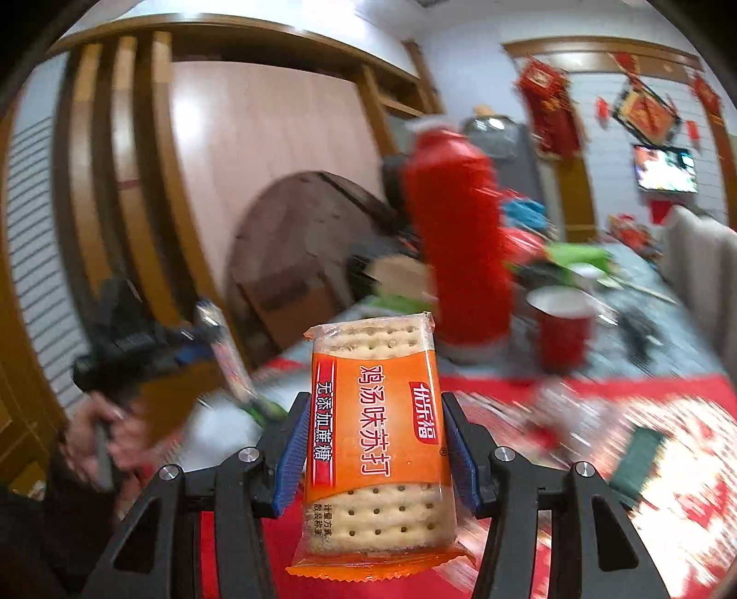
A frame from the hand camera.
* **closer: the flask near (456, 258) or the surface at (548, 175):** the flask near (456, 258)
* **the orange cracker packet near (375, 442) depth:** 9.9 cm
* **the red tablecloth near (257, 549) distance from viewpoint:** 4.5 cm
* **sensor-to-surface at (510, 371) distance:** 35.1 cm
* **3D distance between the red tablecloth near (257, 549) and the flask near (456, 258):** 36.4 cm
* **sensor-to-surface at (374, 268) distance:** 54.3 cm
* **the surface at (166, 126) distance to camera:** 61.9 cm
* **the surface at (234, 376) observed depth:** 27.5 cm
